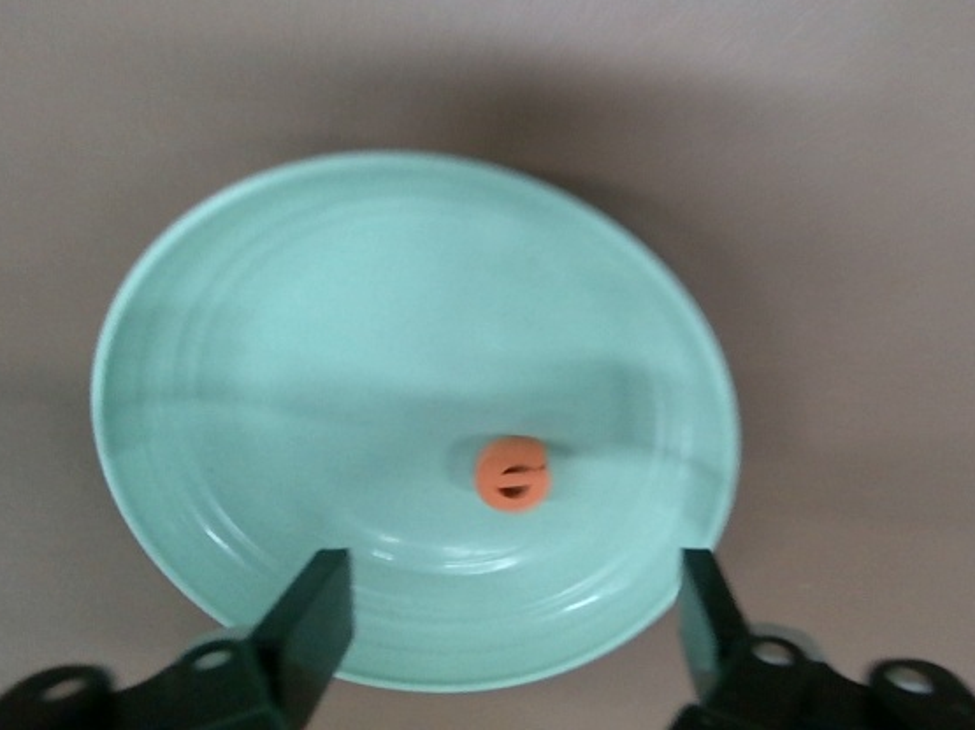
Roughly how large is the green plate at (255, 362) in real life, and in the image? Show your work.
Real span ~ 19.1 cm
Edge pixels: (93, 423), (738, 423)
Apparent span = 738 - 93 = 645 px
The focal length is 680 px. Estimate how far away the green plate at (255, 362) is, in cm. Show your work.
Distance = focal length * real span / apparent span = 680 * 19.1 / 645 = 20.1 cm
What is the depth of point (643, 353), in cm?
21.1
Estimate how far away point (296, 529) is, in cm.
23.9
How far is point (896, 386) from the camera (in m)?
0.23
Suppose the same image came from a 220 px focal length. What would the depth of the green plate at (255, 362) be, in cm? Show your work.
Distance = focal length * real span / apparent span = 220 * 19.1 / 645 = 6.5 cm
